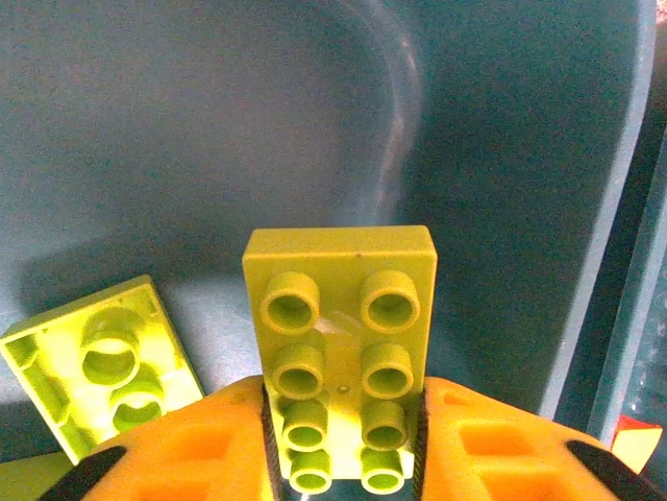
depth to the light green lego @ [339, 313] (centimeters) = 7.4
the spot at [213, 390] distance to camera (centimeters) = 12.0
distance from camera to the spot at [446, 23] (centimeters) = 10.7
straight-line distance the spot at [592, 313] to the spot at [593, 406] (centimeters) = 2.4
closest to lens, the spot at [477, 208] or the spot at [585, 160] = spot at [585, 160]
